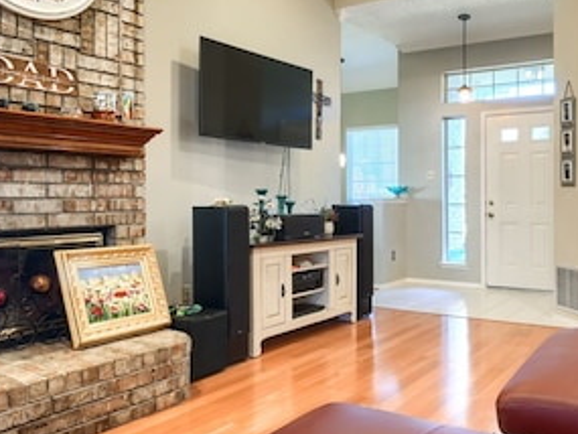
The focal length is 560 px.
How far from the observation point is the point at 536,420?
1.59 metres

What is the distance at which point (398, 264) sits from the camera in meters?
6.96

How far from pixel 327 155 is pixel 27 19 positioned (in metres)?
2.85

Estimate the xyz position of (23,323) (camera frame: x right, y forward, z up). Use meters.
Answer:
(-1.27, 2.92, -0.52)

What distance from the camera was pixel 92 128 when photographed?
2844 millimetres

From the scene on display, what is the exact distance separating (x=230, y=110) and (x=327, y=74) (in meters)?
1.51

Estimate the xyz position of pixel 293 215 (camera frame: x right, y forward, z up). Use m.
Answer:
(0.06, 4.05, 0.00)

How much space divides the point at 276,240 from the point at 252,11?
72.6 inches

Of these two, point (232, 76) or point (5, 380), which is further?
point (232, 76)

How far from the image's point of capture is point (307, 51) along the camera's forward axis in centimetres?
502

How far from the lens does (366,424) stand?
4.77 ft

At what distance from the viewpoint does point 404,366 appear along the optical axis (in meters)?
3.32

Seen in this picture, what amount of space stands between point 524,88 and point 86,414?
565 cm

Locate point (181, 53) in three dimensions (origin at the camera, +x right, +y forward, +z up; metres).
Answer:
(-0.69, 3.92, 1.10)

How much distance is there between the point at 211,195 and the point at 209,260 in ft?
2.39

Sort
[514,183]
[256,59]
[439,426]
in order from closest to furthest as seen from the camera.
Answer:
[439,426]
[256,59]
[514,183]

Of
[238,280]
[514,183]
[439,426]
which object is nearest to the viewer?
[439,426]

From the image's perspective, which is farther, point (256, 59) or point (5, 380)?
point (256, 59)

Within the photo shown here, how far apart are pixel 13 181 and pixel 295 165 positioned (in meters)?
2.48

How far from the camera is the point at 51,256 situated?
2.97 metres

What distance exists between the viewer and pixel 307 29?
503 cm

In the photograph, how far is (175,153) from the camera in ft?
12.8

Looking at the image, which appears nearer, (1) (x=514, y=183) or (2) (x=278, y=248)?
(2) (x=278, y=248)
